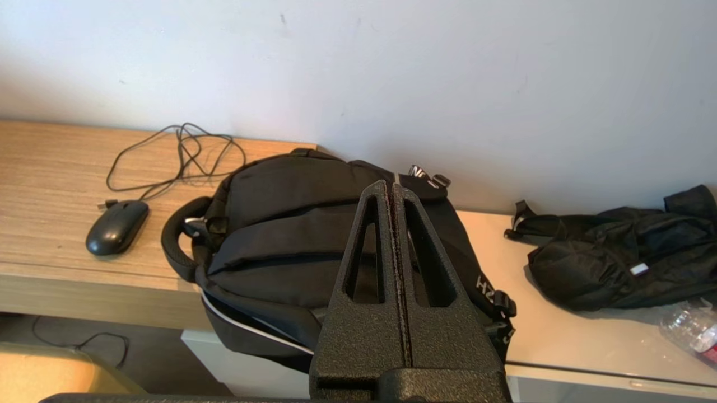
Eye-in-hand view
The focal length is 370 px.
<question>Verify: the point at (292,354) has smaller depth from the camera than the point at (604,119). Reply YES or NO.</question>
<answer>YES.</answer>
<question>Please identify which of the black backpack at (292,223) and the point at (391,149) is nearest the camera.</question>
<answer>The black backpack at (292,223).</answer>
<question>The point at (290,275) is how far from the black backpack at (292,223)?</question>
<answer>7.4 centimetres.</answer>
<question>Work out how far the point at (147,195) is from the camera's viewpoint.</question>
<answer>68.7 centimetres.</answer>
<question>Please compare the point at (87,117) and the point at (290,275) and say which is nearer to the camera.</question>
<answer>The point at (290,275).</answer>
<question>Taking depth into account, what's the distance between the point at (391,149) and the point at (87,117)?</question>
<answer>68.3 centimetres.</answer>
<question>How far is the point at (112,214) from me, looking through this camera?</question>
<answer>62.2 centimetres.</answer>
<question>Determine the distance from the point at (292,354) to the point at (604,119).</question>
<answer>66.1 centimetres.</answer>
